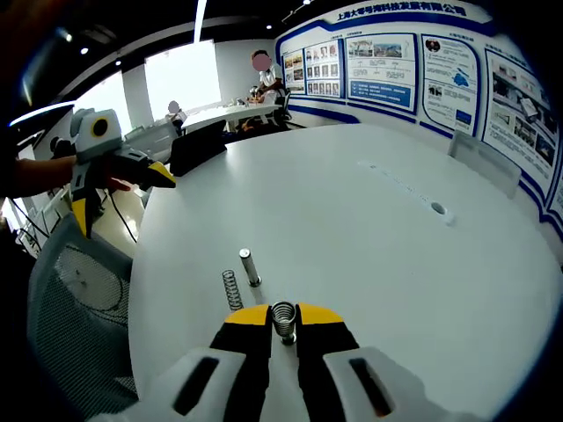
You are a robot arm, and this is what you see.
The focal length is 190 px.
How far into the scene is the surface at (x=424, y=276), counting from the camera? 0.196m.
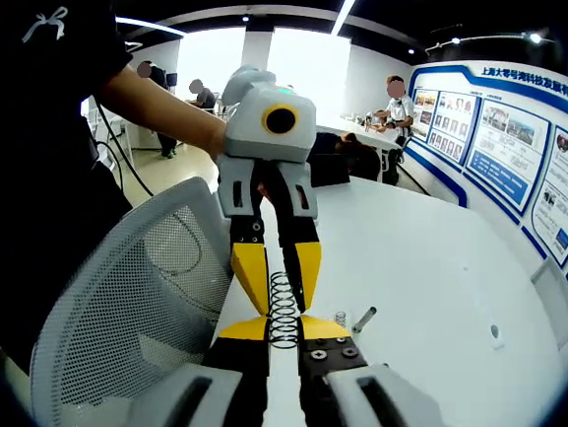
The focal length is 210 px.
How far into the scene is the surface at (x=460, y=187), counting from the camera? 2.061m.
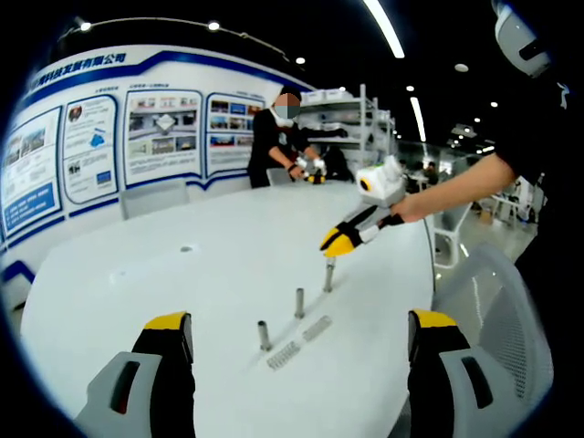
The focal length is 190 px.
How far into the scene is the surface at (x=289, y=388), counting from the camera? 0.174m.
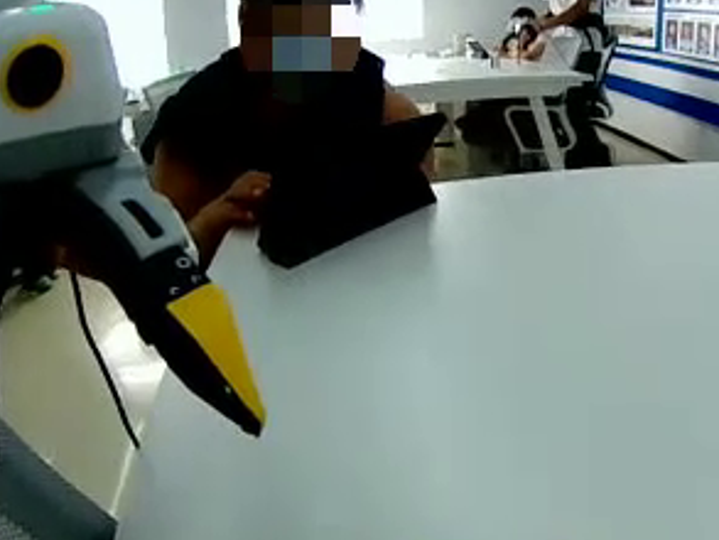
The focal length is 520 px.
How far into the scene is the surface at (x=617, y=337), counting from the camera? 0.346m.
